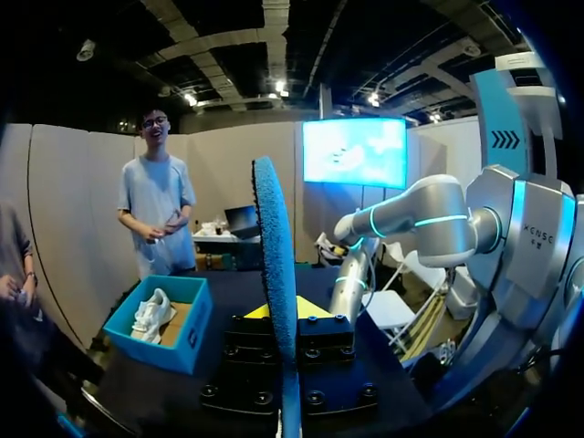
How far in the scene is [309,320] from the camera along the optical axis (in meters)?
0.082

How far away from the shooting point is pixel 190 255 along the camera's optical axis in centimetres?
109.4

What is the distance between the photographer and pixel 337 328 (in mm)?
75

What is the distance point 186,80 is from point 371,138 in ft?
17.519

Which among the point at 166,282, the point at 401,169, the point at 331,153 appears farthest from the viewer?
the point at 331,153

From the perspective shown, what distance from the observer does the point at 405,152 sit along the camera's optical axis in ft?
4.506

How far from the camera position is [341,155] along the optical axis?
68.57 inches

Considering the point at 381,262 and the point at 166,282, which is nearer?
the point at 166,282

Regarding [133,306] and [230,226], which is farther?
[230,226]

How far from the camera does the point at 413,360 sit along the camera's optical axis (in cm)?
75.0

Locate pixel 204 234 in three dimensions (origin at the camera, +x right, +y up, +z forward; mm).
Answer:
(-850, -114, 1785)

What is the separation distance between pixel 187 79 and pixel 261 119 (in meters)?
2.794

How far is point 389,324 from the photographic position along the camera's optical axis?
3.240 ft

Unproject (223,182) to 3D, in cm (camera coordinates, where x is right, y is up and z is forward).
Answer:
(-87.5, 52.6, 236.5)

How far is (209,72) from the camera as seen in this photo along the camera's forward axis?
129.74 inches

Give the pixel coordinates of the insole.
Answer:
(274, 275)

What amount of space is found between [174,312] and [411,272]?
2.825m

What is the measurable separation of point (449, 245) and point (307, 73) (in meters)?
5.357
